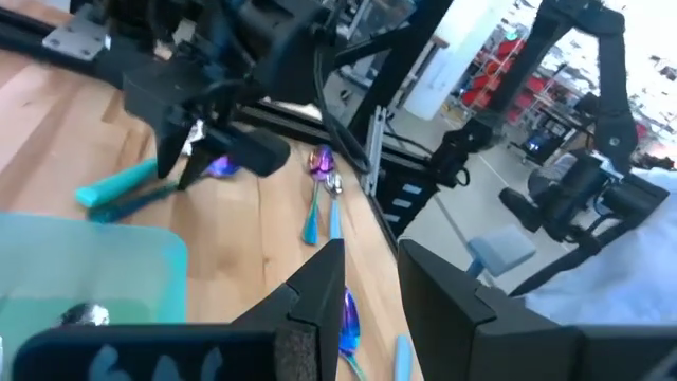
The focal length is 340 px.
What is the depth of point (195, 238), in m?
0.322
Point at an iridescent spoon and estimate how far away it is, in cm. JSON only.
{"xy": [349, 340], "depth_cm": 30.6}
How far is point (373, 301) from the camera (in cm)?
37.3
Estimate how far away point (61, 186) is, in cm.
29.4
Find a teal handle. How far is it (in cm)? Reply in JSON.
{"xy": [95, 195], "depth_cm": 29.0}
